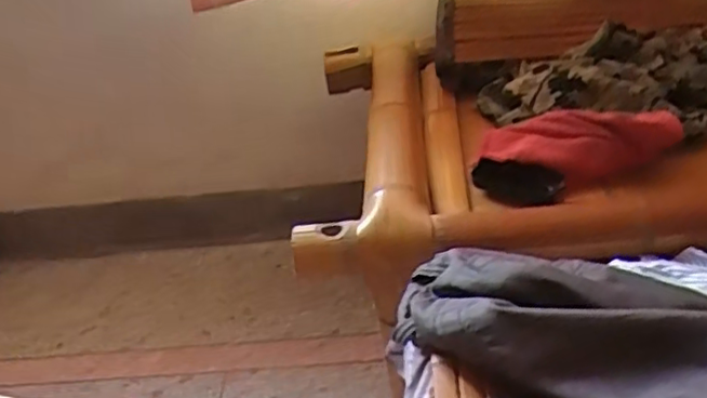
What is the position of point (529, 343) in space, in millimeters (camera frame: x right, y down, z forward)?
(135, 111, 530)

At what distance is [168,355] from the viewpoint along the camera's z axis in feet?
4.281

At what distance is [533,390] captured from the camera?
511mm

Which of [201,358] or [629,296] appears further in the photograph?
[201,358]

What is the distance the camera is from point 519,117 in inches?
37.74

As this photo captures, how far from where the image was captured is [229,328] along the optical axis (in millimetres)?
1379

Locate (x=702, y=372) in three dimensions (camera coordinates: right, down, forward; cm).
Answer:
(25.3, 12.6, 50.0)

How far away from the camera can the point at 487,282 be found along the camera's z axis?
0.597m

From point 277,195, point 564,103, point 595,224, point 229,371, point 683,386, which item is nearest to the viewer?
point 683,386

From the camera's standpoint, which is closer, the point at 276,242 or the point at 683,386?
the point at 683,386

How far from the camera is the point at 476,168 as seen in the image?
88.5cm

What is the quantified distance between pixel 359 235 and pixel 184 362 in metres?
0.647

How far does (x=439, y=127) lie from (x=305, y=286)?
1.615 feet

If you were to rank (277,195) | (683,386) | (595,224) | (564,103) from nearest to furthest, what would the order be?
(683,386) < (595,224) < (564,103) < (277,195)

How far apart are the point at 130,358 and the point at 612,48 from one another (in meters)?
1.000

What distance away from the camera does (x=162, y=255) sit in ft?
5.116

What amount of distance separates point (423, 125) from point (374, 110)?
82 mm

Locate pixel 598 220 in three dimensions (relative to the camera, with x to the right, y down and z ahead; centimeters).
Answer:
(27.5, 2.4, 77.7)

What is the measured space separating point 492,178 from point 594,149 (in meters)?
0.128

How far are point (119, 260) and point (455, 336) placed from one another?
45.71 inches

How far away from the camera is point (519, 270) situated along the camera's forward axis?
0.589 m

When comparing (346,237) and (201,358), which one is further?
(201,358)

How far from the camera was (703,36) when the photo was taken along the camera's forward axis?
973mm
